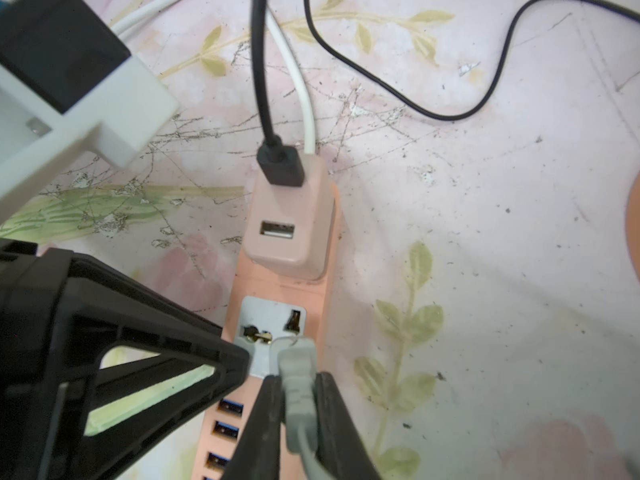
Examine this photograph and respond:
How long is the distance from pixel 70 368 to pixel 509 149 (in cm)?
22.2

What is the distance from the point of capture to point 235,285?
0.138 m

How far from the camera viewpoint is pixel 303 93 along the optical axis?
186mm

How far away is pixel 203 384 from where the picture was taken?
0.376ft

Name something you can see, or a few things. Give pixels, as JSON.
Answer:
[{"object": "cord", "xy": [305, 451]}]

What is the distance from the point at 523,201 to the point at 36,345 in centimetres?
21.5

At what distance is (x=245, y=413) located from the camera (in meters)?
0.125

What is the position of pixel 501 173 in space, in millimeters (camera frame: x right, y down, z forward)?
(104, -36, 167)

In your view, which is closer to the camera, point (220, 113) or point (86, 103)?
point (86, 103)

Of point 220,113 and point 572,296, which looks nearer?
point 572,296

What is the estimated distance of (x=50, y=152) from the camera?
7.0cm

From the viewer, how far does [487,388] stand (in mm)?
145

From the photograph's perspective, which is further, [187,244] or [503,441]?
[187,244]

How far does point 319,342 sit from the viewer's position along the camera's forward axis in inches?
5.33

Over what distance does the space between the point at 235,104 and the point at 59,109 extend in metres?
0.143

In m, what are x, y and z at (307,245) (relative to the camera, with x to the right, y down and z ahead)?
(-0.005, 0.002, 0.092)

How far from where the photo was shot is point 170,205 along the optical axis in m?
0.188
